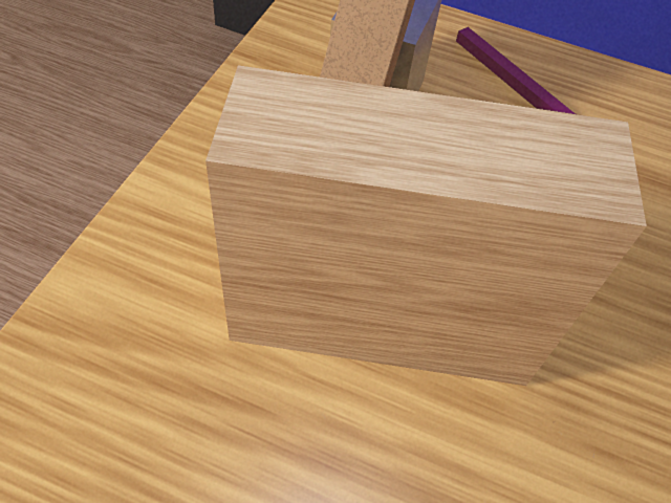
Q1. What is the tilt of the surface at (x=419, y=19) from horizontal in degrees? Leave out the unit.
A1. 1

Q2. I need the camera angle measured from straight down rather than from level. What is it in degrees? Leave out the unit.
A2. 35

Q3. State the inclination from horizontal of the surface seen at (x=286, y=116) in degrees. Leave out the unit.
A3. 0

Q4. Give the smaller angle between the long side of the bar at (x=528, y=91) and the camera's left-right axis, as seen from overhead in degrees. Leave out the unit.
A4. 54

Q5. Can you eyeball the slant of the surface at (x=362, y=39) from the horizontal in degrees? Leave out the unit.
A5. 53

